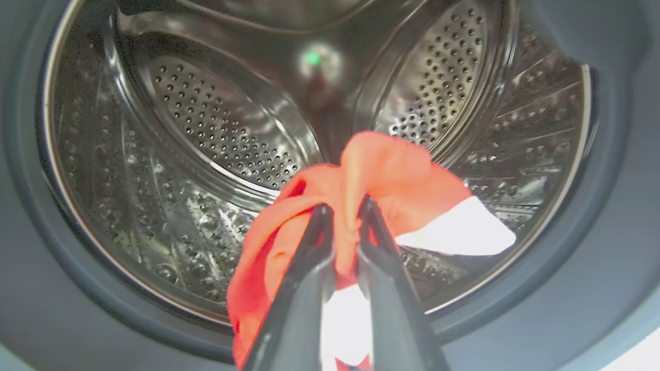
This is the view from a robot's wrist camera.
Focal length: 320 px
3D dist pixel (x=459, y=314) to pixel (x=589, y=299):
11.2 cm
how much farther pixel (x=172, y=370) is than pixel (x=589, y=299):
3.5 cm
pixel (x=181, y=301) depth beyond pixel (x=27, y=327):
10.8 cm
